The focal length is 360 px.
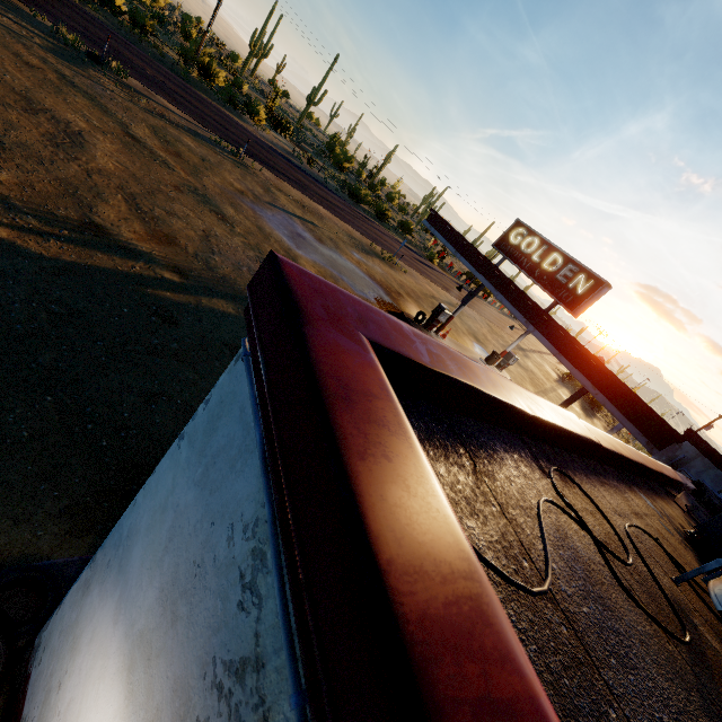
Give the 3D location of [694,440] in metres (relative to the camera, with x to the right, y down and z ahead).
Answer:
(7.79, 1.86, 8.44)

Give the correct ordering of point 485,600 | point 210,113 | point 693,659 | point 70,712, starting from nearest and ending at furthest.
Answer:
point 485,600 → point 693,659 → point 70,712 → point 210,113

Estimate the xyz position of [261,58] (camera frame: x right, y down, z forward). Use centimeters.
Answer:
(-1678, -5092, 6069)

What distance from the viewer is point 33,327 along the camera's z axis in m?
5.47

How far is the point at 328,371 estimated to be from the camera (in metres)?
0.95

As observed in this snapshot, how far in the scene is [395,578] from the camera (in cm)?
61

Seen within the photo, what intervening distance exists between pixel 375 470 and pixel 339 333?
52 centimetres

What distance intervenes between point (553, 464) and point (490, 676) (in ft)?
6.57

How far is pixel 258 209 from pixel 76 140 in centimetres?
685

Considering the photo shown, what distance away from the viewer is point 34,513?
12.8 ft

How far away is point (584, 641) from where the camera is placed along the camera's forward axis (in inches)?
44.6

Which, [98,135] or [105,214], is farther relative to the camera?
[98,135]

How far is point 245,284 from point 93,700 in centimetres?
990

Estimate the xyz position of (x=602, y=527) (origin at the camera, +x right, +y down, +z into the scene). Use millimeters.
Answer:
(1381, 950, 2061)

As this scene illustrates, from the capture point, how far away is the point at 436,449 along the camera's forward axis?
1.39m

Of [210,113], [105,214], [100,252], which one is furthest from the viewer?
[210,113]

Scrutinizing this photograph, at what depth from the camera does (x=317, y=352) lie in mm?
988

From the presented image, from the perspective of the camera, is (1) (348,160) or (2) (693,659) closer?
(2) (693,659)

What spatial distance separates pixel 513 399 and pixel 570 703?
1.44 meters

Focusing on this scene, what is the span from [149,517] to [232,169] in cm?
1940

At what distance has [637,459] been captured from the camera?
4.12m

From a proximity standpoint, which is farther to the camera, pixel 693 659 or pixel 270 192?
pixel 270 192

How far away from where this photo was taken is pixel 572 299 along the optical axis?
44.3 feet
